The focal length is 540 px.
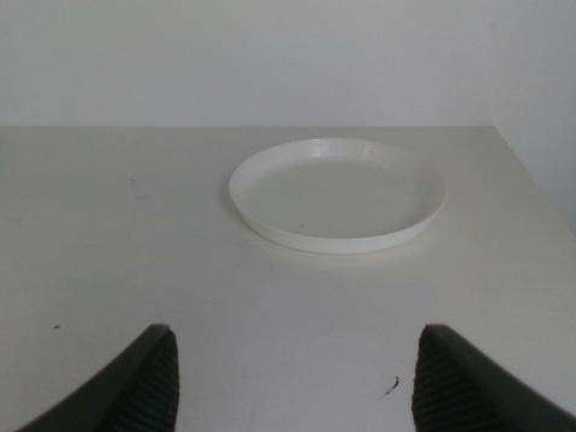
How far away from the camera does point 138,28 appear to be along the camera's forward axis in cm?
58.0

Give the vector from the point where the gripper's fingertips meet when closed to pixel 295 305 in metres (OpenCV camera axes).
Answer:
(0.002, 0.028, 0.242)

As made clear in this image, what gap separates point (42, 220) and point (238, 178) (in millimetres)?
172

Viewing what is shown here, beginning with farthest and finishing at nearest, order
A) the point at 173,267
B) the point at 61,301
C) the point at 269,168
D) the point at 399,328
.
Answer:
the point at 269,168, the point at 173,267, the point at 61,301, the point at 399,328

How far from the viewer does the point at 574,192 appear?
66.3cm

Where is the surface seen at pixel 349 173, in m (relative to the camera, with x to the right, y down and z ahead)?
(0.059, -0.041, 0.525)

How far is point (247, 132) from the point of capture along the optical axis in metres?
0.62

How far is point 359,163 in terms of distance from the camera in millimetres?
542

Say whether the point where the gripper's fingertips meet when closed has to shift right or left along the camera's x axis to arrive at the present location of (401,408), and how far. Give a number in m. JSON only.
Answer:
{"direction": "right", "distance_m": 0.057}

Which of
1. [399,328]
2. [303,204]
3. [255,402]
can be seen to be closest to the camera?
[255,402]

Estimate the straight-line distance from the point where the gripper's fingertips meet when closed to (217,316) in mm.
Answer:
241

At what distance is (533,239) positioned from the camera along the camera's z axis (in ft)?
1.40

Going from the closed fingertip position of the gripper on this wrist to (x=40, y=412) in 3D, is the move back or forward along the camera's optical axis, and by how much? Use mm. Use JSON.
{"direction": "forward", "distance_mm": 168}

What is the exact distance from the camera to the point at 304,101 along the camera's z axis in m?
0.62

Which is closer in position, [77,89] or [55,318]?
[55,318]

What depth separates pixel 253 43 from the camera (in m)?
0.58

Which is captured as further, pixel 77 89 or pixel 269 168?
pixel 77 89

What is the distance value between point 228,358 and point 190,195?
210 mm

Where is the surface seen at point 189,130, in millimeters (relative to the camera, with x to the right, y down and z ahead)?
(-115, -100, 628)

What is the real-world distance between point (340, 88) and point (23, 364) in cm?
42.7

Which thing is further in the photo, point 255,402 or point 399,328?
point 399,328

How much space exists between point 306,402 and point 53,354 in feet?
0.51

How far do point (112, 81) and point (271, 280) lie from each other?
356 mm

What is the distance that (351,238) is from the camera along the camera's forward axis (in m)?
0.40

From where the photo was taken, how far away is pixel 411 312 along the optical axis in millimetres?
354

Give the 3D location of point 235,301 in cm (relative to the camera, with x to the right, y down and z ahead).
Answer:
(-3.5, 5.8, 36.5)

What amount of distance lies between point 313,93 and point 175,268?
0.30 m
